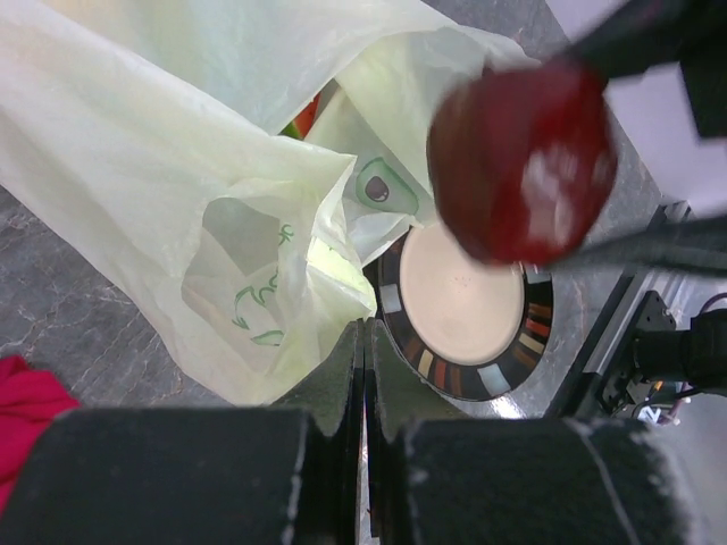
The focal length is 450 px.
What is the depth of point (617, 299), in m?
0.582
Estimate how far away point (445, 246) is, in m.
0.433
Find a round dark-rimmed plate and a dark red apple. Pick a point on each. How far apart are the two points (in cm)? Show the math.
Round dark-rimmed plate: at (483, 380), depth ≈ 41.6 cm
Dark red apple: at (520, 156), depth ≈ 16.1 cm
Difference across the image ≈ 15.2 cm
Depth difference = 41.6 - 16.1 = 25.5 cm
Straight-line distance = √(difference across the image² + depth difference²) = √(15.2² + 25.5²) = 29.7 cm
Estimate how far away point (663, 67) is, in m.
0.197
